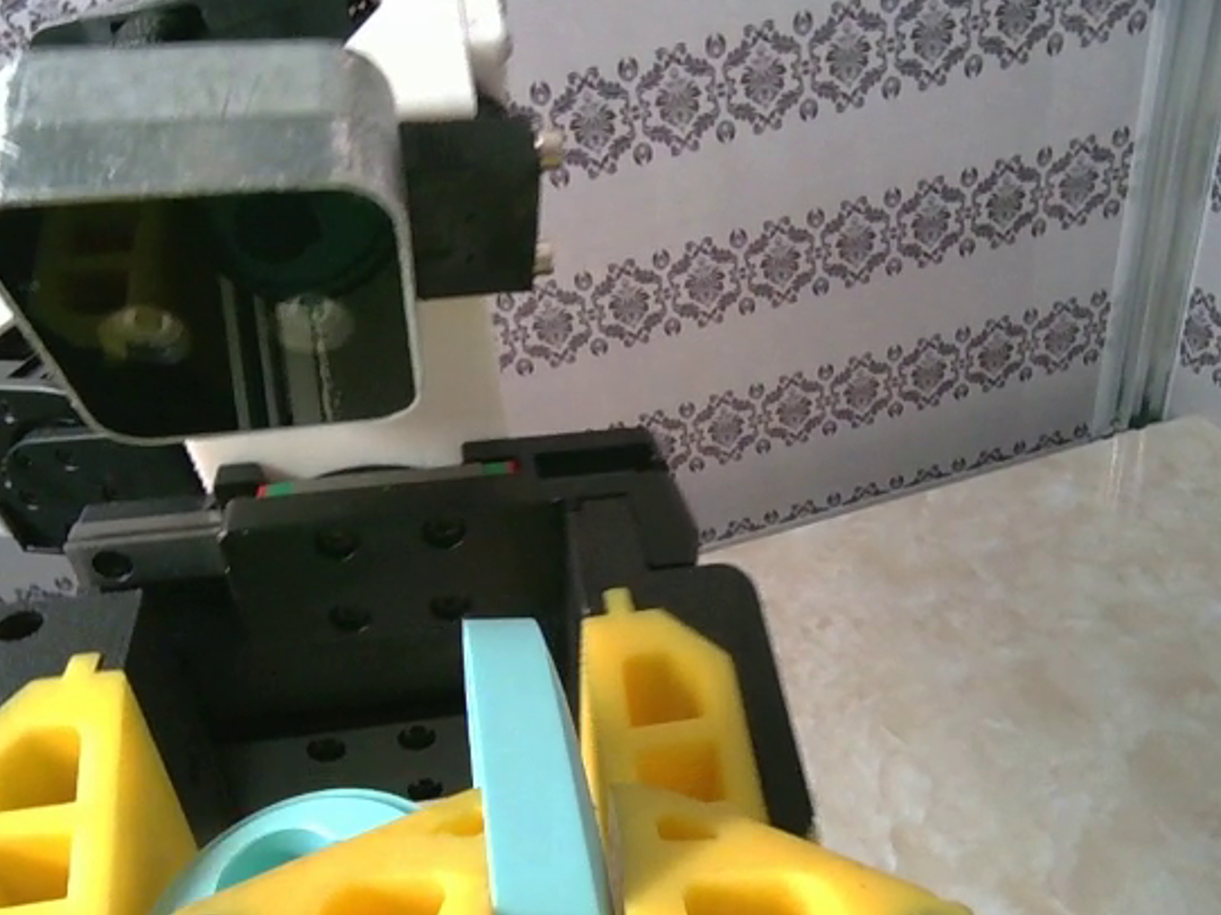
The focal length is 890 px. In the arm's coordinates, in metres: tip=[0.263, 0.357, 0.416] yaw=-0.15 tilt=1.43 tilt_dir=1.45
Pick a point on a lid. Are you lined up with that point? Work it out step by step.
Lid: at (530, 778)
Going straight down, the gripper lands at: (578, 826)
Error right in the image ~ -0.001 m
Error up in the image ~ -0.008 m (measured in the arm's xy plane; from this camera angle, the point appears above the landing spot)
Image right, in the arm's axes = (cos(yaw), sin(yaw)) = (cos(-0.15), sin(-0.15)) = (0.989, -0.149)
Image up, in the arm's axes = (-sin(yaw), cos(yaw)) = (0.149, 0.989)
Move = error right * image right + error up * image up = -0.001 * (0.989, -0.149) + (-0.008) * (0.149, 0.989) = (-0.002, -0.008) m
Target = tip + move = (0.263, 0.357) + (-0.002, -0.008) = (0.261, 0.349) m
Distance to move = sqrt((-0.002)**2 + (-0.008)**2) = 0.008 m
Lined up (within 0.02 m)? 0.008 < 0.02, so yes
